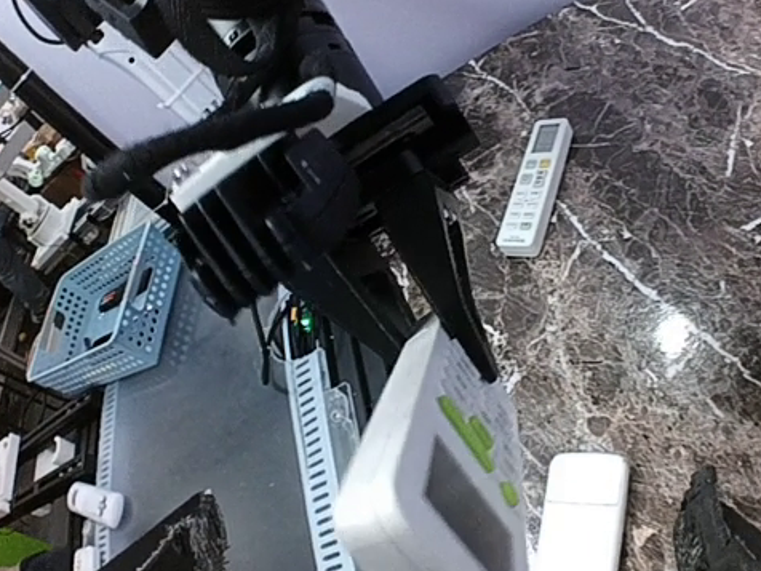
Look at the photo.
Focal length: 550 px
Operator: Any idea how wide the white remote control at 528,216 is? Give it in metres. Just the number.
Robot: 0.037
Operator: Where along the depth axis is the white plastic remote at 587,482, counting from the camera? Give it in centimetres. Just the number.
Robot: 32.5
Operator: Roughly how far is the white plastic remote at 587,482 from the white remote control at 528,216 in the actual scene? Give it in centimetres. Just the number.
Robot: 23.0
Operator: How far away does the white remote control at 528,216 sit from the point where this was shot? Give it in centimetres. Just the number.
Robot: 46.8
